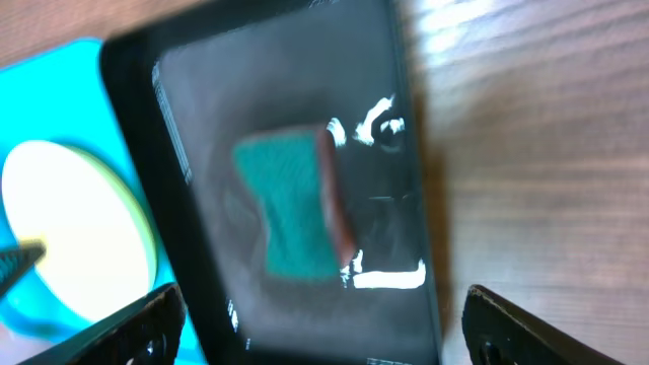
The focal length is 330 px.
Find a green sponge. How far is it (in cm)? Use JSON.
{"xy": [276, 156], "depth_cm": 21.5}
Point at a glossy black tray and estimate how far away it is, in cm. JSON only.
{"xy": [246, 67], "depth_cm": 20.9}
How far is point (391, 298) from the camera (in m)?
0.228
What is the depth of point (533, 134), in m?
0.166
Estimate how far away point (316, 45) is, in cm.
18.8
